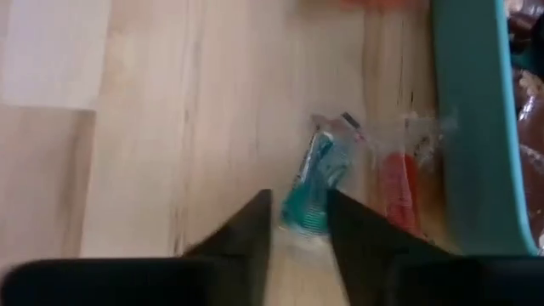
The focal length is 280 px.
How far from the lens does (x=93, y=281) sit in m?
0.04

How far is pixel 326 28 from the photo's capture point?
0.439ft

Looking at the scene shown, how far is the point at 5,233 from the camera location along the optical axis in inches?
4.57

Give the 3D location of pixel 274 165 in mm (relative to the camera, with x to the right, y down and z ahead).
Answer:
(-1, 5, 126)

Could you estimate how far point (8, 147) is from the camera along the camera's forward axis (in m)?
0.12

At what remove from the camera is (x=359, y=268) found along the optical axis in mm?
73

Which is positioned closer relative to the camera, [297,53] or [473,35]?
[473,35]

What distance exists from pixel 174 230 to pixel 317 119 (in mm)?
81

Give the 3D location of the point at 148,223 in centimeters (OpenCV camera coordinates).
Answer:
(-5.6, 3.0, 12.0)

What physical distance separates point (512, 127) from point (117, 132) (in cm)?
14.8

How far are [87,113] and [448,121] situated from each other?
15.9cm

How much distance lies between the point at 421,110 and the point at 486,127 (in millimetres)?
42

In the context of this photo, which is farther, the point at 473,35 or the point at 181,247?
the point at 181,247

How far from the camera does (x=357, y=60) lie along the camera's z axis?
0.437 feet

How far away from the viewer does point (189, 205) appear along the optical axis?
0.12m

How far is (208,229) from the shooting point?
0.398ft

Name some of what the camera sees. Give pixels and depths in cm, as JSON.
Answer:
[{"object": "red-tinted candy", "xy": [395, 184], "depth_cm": 12.3}, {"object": "teal wall", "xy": [476, 127], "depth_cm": 9.8}, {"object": "green-tinted candy", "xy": [314, 184], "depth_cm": 12.4}]

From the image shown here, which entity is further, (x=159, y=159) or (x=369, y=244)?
(x=159, y=159)
